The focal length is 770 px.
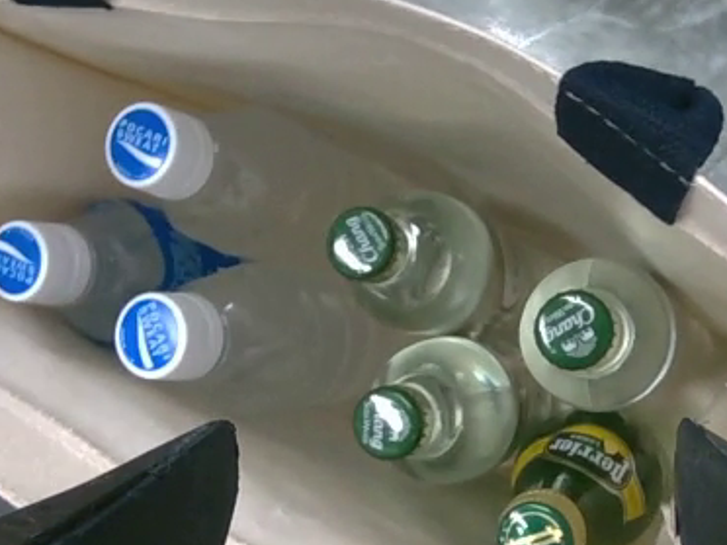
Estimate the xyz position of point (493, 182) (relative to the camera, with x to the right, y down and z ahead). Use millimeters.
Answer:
(60, -41, 353)

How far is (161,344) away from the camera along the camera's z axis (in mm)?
269

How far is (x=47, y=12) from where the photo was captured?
0.27m

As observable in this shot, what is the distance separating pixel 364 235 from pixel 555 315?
77 mm

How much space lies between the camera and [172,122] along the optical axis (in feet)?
0.91

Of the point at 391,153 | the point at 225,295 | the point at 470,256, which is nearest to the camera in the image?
the point at 225,295

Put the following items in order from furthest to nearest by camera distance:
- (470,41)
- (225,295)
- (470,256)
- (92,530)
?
1. (470,256)
2. (225,295)
3. (470,41)
4. (92,530)

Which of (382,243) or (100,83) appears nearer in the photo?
(382,243)

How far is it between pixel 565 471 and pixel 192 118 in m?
0.19

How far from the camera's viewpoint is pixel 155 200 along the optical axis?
0.35 metres

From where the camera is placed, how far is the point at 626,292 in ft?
0.91

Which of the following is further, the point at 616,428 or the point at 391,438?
the point at 616,428

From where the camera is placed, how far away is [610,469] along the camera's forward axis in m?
0.28

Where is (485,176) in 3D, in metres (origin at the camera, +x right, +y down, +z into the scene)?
(0.056, -0.043, 0.350)

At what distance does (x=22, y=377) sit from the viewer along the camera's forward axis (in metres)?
0.27

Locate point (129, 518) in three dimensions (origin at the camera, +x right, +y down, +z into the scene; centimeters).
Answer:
(-3.2, 3.4, 10.8)

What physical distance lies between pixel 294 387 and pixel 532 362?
0.10m

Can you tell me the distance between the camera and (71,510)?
101 mm

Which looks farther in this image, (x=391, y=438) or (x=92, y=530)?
(x=391, y=438)

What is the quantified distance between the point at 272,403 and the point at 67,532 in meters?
0.22

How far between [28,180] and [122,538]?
0.799ft

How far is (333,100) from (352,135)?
4.8cm

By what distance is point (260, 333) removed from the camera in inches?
12.04
